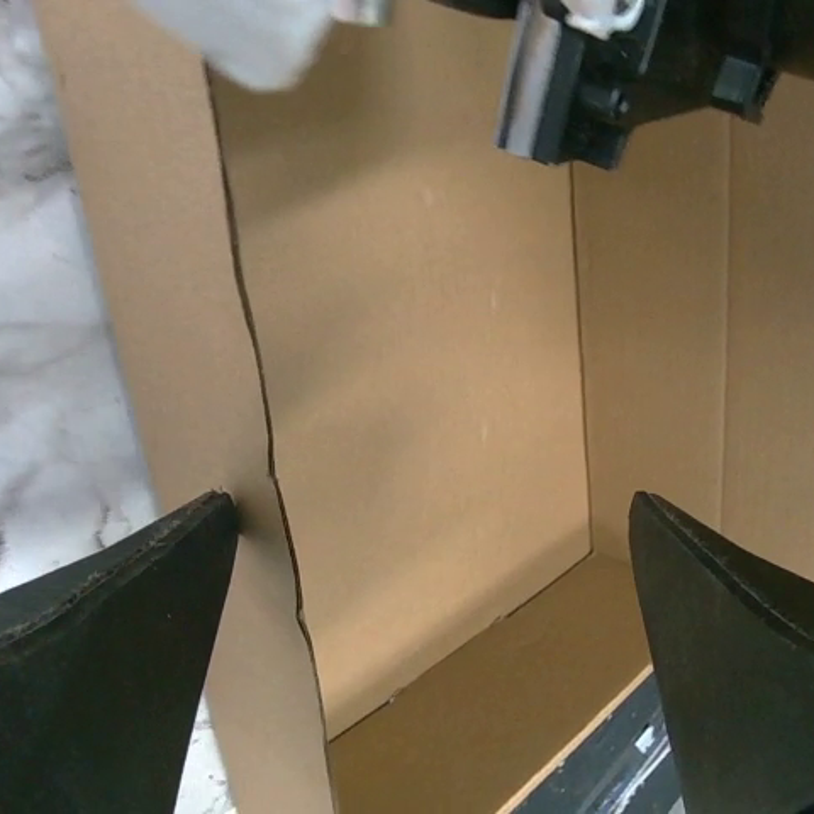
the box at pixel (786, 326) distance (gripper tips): 0.154m
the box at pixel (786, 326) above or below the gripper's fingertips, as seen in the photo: above
